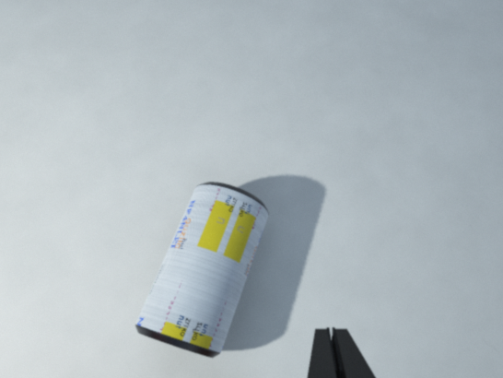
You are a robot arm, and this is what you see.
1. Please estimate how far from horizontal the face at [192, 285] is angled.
4°.
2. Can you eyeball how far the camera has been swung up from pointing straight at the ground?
22°.
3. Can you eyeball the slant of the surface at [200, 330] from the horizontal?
34°.
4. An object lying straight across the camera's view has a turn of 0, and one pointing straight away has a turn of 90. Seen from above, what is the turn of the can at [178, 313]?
71°.
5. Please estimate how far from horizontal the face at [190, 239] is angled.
23°.
